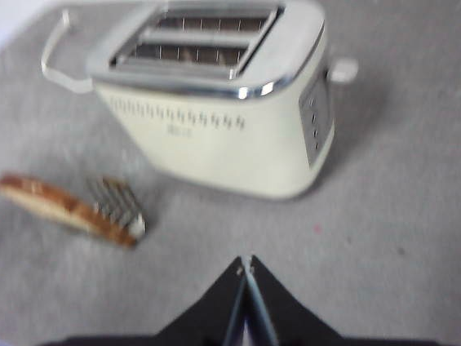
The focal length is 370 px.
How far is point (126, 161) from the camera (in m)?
0.571
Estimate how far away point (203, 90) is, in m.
0.329
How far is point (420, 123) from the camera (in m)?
0.471
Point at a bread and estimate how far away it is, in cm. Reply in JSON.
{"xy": [46, 200], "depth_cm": 35.9}
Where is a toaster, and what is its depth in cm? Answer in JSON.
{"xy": [215, 86], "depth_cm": 32.4}
